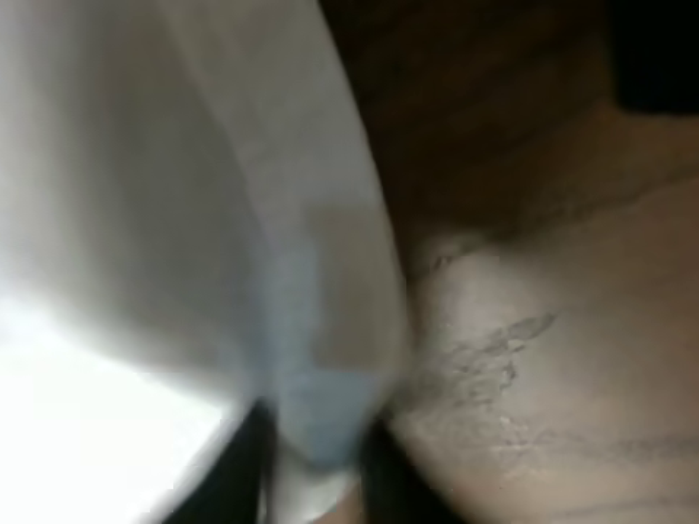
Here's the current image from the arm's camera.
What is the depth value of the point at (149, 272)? Approximately 8 cm.
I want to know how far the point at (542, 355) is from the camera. Roughly 9 cm.
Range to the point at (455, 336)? It's 8 cm away.
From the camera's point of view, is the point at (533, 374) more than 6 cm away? yes
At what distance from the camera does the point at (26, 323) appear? I'd estimate 8 cm.
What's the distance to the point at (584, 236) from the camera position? Roughly 7 cm.
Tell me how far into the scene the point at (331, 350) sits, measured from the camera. It's 8 cm away.
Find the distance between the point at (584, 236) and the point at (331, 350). 4 cm or so.
